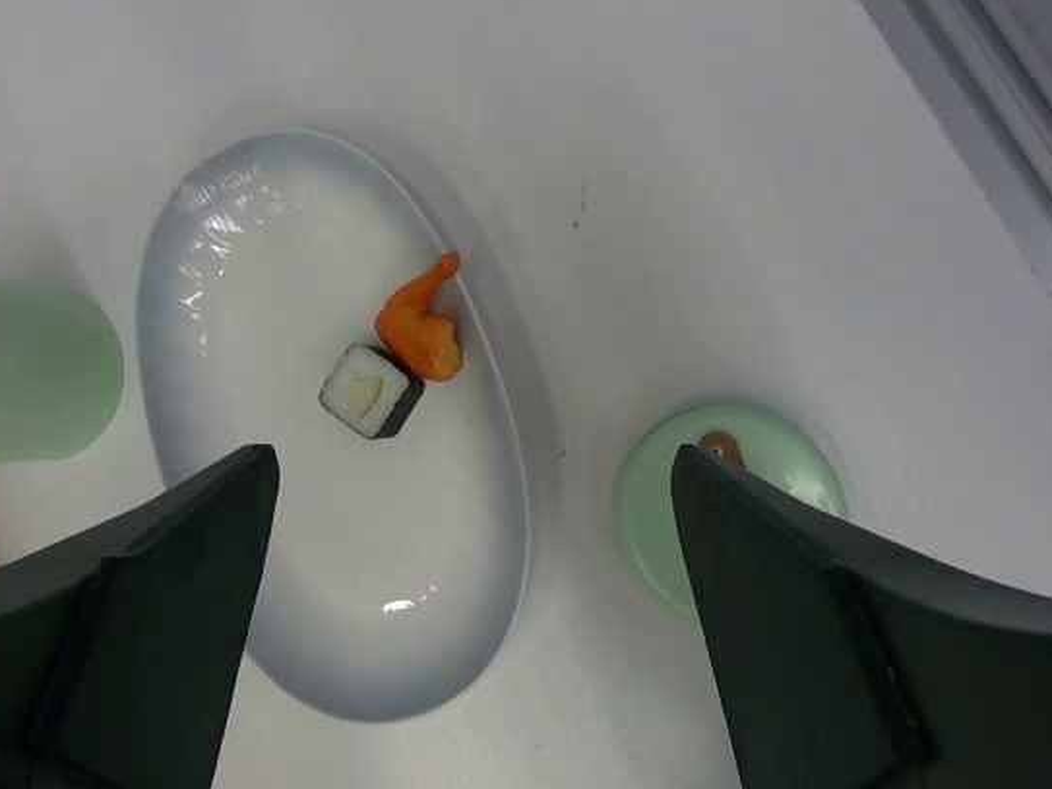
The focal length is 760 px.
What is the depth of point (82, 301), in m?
0.467
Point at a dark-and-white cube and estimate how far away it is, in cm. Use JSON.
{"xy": [371, 390], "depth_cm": 39.1}
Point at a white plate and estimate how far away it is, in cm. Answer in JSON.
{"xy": [241, 260], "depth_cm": 43.5}
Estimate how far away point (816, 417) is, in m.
0.367
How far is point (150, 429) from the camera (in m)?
0.413
